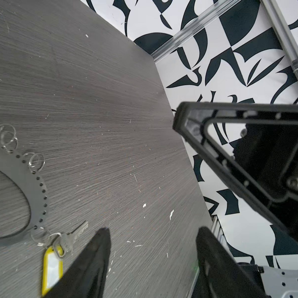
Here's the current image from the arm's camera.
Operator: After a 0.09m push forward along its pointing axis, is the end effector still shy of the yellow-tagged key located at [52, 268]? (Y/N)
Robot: N
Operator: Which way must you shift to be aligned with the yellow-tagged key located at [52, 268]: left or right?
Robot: Going by the photo, left.
